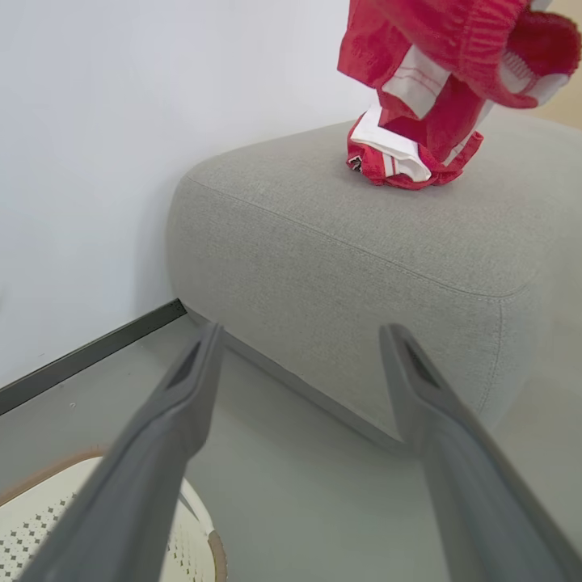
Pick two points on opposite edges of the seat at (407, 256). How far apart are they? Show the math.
True size ≈ 49.8 cm
Edge pixels: (193, 168), (545, 314)
Apparent size = √((545 − 193)² + (314 − 168)²) = 381 px
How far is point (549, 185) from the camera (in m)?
0.584
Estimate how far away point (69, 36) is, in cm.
45.8
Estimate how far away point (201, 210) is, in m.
0.562
